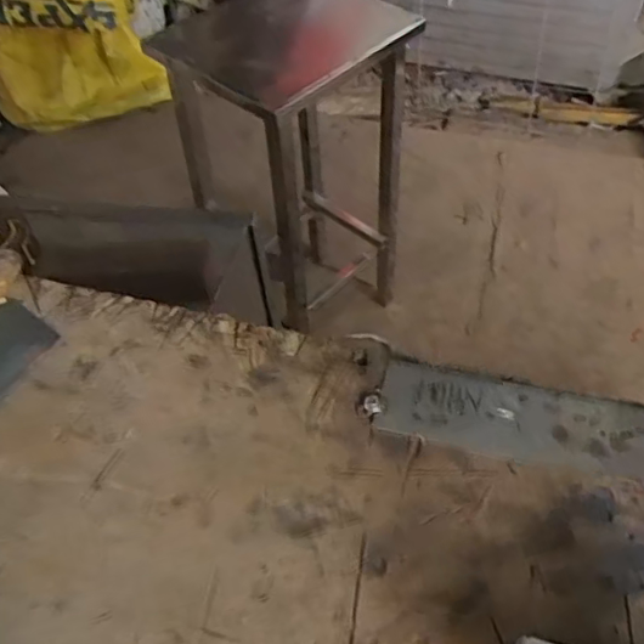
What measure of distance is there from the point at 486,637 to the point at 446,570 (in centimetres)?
3.3

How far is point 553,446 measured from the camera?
1.152ft

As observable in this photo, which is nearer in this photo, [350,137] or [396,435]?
[396,435]

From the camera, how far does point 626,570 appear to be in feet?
1.029

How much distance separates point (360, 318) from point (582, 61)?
3.099 feet

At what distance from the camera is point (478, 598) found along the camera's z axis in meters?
0.313

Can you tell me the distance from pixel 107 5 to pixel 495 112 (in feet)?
3.229

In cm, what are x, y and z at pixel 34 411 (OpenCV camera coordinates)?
(-15.4, 4.8, 38.6)

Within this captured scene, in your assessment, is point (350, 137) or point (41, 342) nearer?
point (41, 342)

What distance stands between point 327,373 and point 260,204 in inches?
59.44

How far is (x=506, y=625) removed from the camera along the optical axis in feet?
1.000

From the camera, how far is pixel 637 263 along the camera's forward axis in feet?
4.570

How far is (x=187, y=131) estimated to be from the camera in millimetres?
1639

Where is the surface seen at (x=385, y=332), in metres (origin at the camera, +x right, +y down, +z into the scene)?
(0.127, 0.020, 1.334)

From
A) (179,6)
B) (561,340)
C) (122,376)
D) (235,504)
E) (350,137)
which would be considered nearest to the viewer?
(235,504)

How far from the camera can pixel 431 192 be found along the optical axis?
151.8cm

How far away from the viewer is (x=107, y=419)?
383 mm

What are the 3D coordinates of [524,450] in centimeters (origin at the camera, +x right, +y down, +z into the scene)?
(10.7, 6.7, 35.3)

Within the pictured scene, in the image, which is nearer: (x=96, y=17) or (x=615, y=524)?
(x=615, y=524)

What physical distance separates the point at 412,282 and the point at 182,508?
1085mm

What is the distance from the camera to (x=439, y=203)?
150.4 cm

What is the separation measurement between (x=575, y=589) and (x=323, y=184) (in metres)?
1.422

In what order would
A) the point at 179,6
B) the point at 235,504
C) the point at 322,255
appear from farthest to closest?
the point at 179,6 > the point at 322,255 > the point at 235,504
